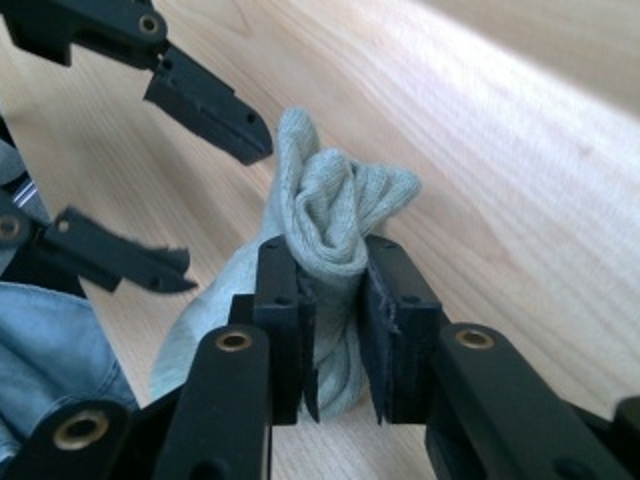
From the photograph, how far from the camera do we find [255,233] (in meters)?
0.155

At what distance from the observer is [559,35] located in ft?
0.465

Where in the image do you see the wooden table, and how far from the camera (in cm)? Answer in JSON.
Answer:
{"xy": [515, 181], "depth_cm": 13.2}

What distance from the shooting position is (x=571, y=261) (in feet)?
0.394

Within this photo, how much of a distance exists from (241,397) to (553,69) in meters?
0.139

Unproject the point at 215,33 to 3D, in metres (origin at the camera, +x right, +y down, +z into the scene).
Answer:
(-0.049, -0.096, 0.197)

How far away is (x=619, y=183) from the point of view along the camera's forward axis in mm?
123

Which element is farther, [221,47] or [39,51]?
[221,47]

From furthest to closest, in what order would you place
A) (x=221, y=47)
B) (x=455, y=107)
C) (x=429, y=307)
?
(x=221, y=47)
(x=455, y=107)
(x=429, y=307)

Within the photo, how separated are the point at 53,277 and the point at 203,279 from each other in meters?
0.175

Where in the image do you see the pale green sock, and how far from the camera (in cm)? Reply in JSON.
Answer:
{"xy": [331, 215], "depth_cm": 9.4}

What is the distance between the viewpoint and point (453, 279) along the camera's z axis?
0.128 m

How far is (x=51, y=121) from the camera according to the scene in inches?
8.59

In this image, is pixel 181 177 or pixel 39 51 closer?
pixel 39 51

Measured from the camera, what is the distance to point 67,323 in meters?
0.249

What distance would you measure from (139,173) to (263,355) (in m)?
0.150

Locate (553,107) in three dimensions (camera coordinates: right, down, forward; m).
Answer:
(0.070, -0.040, 0.135)

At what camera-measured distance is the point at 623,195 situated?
0.398ft

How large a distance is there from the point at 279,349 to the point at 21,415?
0.692ft
